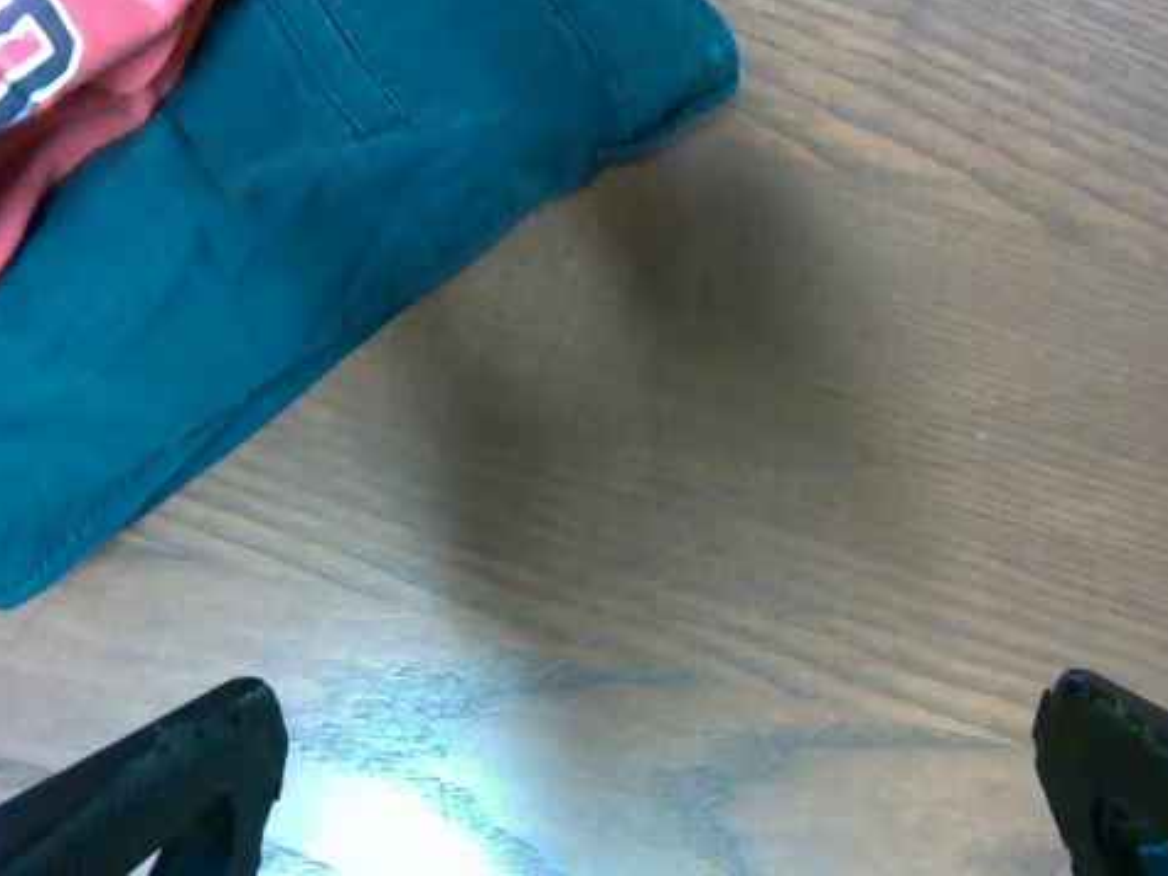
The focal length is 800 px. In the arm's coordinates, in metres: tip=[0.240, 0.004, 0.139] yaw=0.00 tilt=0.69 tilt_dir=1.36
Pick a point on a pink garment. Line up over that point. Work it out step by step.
Pink garment: at (20, 75)
Where the gripper would land: (572, 653)
Offset right in the image ≈ -0.120 m
Offset up in the image ≈ 0.116 m
Image right, in the arm's axes = (cos(yaw), sin(yaw)) = (cos(0.00), sin(0.00)) = (1.000, 0.000)
Image up, in the arm's axes = (-sin(yaw), cos(yaw)) = (0.000, 1.000)
Move = offset right * image right + offset up * image up = -0.120 * (1.000, 0.000) + 0.116 * (0.000, 1.000) = (-0.120, 0.116) m
Target = tip + move = (0.240, 0.004) + (-0.120, 0.116) = (0.120, 0.120) m
Length of the move = sqrt((-0.120)^2 + 0.116^2) = 0.167 m
Lined up before the move (within 0.02 m)? 0.167 >= 0.02, so no
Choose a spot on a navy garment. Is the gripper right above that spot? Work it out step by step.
Navy garment: at (379, 116)
Where the gripper would land: (572, 653)
Offset right in the image ≈ -0.058 m
Offset up in the image ≈ 0.137 m
Image right, in the arm's axes = (cos(yaw), sin(yaw)) = (cos(0.00), sin(0.00)) = (1.000, 0.000)
Image up, in the arm's axes = (-sin(yaw), cos(yaw)) = (0.000, 1.000)
Move = offset right * image right + offset up * image up = -0.058 * (1.000, 0.000) + 0.137 * (0.000, 1.000) = (-0.058, 0.137) m
Target = tip + move = (0.240, 0.004) + (-0.058, 0.137) = (0.182, 0.141) m
Length of the move = sqrt((-0.058)^2 + 0.137^2) = 0.149 m
Lined up (within 0.02 m)? 0.149 >= 0.02, so no
